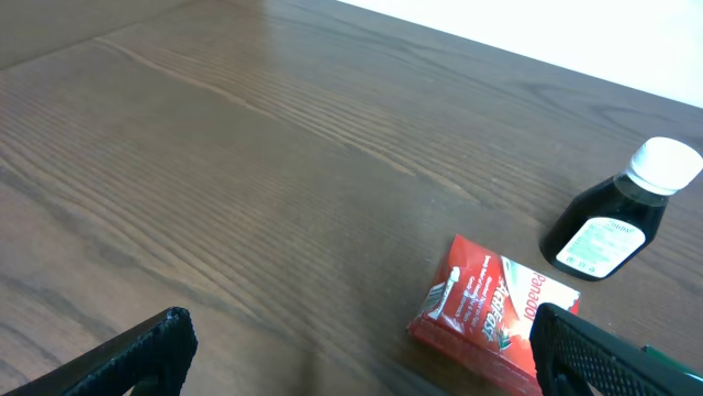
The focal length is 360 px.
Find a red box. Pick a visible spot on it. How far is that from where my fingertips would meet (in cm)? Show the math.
Where the fingertips would meet: at (350, 325), depth: about 9.5 cm
Red box: at (487, 295), depth: about 21.5 cm
Forward = object depth - fingertip depth = 21.5 - 9.5 = 12.0 cm
Right of the fingertips: about 8.1 cm
Down from the fingertips: about 2.5 cm
Distance = sqrt(forward^2 + right^2 + down^2) = sqrt(12.0^2 + 8.1^2 + 2.5^2) = 14.7 cm
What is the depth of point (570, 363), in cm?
7.9
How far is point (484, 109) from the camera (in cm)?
42.3
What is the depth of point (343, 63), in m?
0.469
